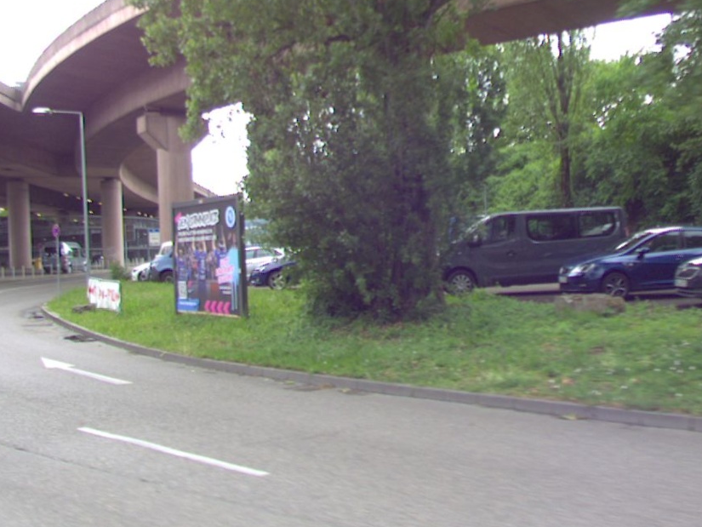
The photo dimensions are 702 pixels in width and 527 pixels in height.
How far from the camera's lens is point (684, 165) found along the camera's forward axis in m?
41.9

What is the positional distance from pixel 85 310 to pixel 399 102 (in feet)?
52.9

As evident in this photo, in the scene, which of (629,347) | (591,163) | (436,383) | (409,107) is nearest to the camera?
(436,383)

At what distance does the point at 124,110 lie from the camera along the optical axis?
51.3m

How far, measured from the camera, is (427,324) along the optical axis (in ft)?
46.6

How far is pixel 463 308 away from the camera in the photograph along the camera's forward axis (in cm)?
1496

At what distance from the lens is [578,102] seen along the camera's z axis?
146ft

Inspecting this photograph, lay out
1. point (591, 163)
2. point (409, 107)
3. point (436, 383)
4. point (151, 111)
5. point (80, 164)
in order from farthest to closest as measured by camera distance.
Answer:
point (80, 164), point (151, 111), point (591, 163), point (409, 107), point (436, 383)

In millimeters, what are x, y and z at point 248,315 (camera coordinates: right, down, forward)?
(-2213, 1087, 18523)

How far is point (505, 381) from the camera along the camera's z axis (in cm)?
981

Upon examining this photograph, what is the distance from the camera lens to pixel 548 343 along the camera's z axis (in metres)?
11.7

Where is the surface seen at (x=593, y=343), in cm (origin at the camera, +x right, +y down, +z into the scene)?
(325, 104, 1121)

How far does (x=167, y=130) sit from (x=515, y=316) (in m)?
38.0

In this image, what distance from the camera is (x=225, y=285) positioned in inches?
764

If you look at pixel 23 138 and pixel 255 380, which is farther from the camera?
pixel 23 138

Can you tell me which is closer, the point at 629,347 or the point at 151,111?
the point at 629,347

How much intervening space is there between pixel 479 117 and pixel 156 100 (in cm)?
3580

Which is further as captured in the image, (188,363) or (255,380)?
(188,363)

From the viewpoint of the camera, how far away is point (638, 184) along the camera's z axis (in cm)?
4349

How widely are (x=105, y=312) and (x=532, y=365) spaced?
660 inches

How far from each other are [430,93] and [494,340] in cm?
441

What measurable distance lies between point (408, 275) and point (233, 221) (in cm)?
542

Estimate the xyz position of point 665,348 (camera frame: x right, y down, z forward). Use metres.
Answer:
(3.95, 1.03, 10.45)
